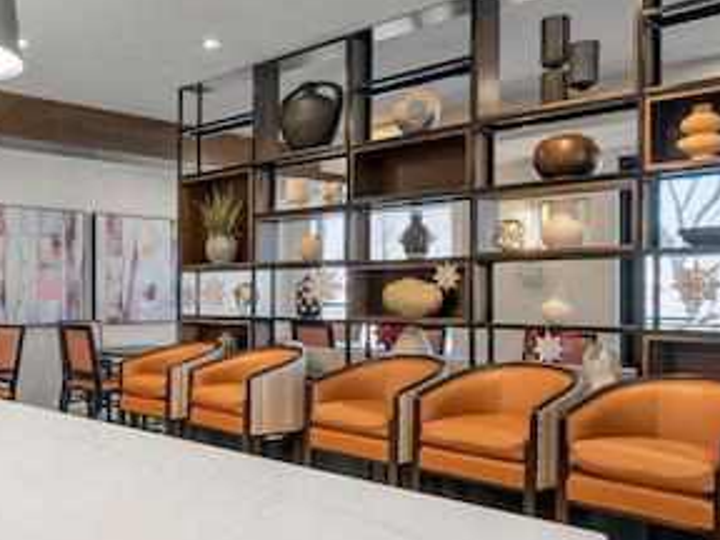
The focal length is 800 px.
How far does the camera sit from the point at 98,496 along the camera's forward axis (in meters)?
1.43

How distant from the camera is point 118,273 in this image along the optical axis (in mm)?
8161

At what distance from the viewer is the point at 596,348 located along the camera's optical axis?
13.1 feet

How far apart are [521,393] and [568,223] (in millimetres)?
840

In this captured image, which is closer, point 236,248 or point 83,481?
point 83,481

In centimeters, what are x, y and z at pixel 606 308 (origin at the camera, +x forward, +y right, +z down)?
(689, 192, 33)

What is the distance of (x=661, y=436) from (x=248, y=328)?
2715mm

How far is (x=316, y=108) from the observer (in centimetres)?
484

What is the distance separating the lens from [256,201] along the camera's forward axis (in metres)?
5.22

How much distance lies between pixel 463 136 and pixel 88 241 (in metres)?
4.84

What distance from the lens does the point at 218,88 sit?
237 inches

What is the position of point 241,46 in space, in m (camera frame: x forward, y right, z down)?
(5.15, -0.78, -1.42)

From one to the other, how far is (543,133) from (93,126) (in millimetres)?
3555

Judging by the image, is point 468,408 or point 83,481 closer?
point 83,481

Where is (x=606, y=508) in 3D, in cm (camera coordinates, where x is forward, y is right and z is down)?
(297, 84, 85)

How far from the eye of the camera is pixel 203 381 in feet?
15.4

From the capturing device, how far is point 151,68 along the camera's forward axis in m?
5.52

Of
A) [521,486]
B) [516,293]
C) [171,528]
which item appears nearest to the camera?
[171,528]

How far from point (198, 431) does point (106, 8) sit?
2701 mm

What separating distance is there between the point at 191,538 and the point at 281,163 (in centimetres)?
407

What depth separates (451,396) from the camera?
12.2 feet

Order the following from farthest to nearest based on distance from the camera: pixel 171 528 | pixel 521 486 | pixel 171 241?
pixel 171 241
pixel 521 486
pixel 171 528

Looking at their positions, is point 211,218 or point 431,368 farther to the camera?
point 211,218
